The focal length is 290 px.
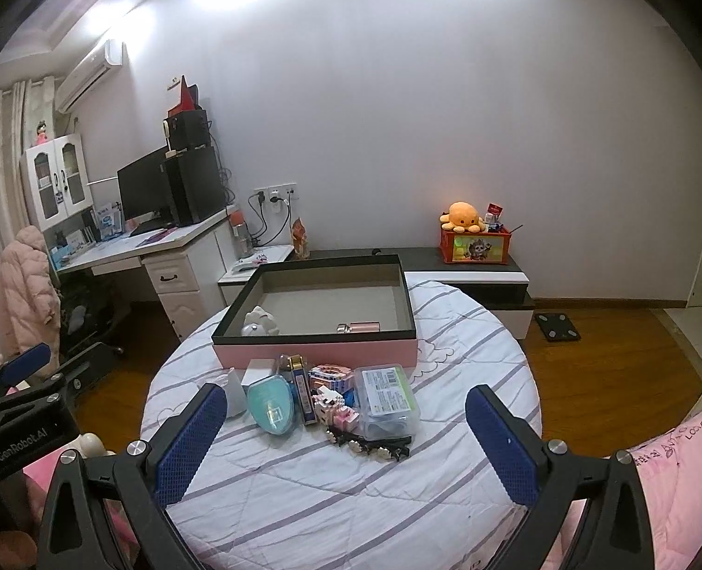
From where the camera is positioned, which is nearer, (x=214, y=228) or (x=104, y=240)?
(x=214, y=228)

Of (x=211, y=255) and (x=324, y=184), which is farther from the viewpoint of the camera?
(x=324, y=184)

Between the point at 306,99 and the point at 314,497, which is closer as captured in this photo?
the point at 314,497

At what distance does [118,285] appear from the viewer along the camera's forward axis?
6.487 feet

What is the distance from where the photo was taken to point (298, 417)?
11.91 inches

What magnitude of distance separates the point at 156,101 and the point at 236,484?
2.01 meters

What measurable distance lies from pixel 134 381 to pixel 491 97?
2505 millimetres

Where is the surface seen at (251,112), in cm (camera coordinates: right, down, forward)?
(-50.6, -91.3, 123.8)

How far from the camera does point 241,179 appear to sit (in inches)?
56.15

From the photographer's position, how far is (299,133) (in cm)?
128.2

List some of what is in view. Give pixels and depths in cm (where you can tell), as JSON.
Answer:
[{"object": "blue stick", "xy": [300, 392], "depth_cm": 29.9}, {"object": "rose-gold cylinder", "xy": [359, 327], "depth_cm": 36.6}, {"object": "clear labelled box", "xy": [386, 399]}, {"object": "teal oval case", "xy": [271, 406], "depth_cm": 28.7}, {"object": "small pink block toy", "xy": [335, 406], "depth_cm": 27.7}]

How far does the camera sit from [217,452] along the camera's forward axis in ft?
0.84

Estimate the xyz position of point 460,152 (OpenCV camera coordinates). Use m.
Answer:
(0.538, -0.661, 1.230)

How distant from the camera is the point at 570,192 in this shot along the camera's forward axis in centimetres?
119.5

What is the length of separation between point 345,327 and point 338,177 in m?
1.17

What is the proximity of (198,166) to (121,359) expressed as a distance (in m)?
1.41

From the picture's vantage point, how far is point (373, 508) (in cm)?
19.8

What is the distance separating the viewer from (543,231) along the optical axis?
1335mm
